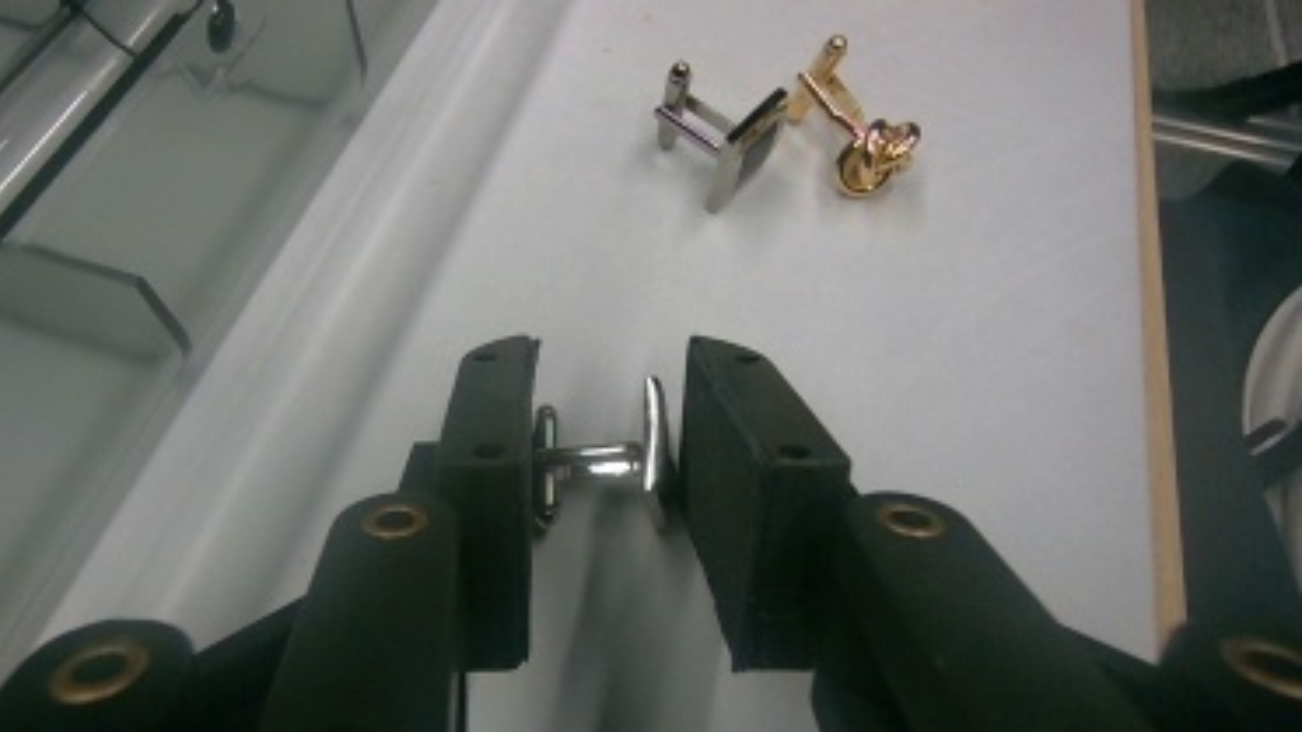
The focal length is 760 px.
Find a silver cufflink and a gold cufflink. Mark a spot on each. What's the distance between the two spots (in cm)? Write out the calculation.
Silver cufflink: at (736, 141), depth ≈ 12.1 cm
Gold cufflink: at (876, 152), depth ≈ 12.5 cm
Difference across the image ≈ 2.4 cm
Depth difference = 12.5 - 12.1 = 0.4 cm
Total distance = sqrt(difference across the image^2 + depth difference^2) = sqrt(2.4^2 + 0.4^2) = 2.4 cm
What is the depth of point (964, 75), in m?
0.148
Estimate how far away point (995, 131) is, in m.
0.142
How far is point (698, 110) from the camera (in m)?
0.134
